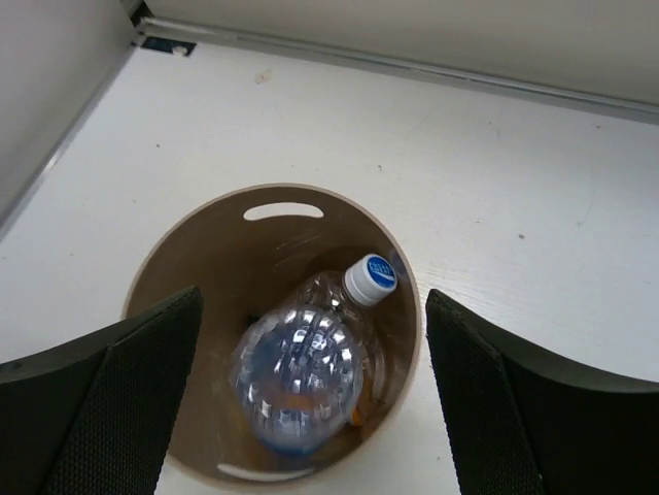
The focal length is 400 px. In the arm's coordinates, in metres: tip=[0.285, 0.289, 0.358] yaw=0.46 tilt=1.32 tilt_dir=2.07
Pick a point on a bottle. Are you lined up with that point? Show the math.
Bottle: pixel (305, 360)
Spot straight below the gripper: (335, 338)
Error right in the picture: about -0.017 m
Error up in the picture: about -0.011 m
Picture right, in the arm's axes = (cos(yaw), sin(yaw)) = (cos(0.46), sin(0.46)) = (0.896, 0.444)
Picture up, in the arm's axes = (-sin(yaw), cos(yaw)) = (-0.444, 0.896)
Move = error right * picture right + error up * picture up = -0.017 * (0.896, 0.444) + (-0.011) * (-0.444, 0.896) = (-0.010, -0.017) m
New position = tip + move = (0.285, 0.289) + (-0.010, -0.017) = (0.275, 0.272) m
Length of the move = sqrt((-0.010)^2 + (-0.017)^2) = 0.01972 m
Lined up (within 0.02 m)? 0.01972 < 0.02, so yes
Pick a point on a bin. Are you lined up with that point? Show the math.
Bin: pixel (245, 263)
Spot straight below the gripper: (335, 338)
Error right in the picture: about -0.094 m
Error up in the picture: about 0.091 m
Picture right, in the arm's axes = (cos(yaw), sin(yaw)) = (cos(0.46), sin(0.46)) = (0.896, 0.444)
Picture up, in the arm's axes = (-sin(yaw), cos(yaw)) = (-0.444, 0.896)
Move = error right * picture right + error up * picture up = -0.094 * (0.896, 0.444) + 0.091 * (-0.444, 0.896) = (-0.125, 0.040) m
New position = tip + move = (0.285, 0.289) + (-0.125, 0.040) = (0.160, 0.329) m
Length of the move = sqrt((-0.125)^2 + 0.040^2) = 0.131 m
Lined up (within 0.02 m)? 0.131 >= 0.02, so no
